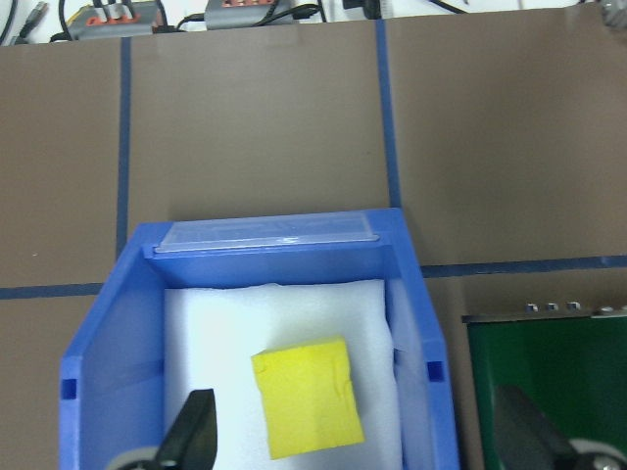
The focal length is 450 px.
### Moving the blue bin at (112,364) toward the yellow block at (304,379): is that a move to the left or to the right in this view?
right

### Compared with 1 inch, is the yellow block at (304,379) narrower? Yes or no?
no

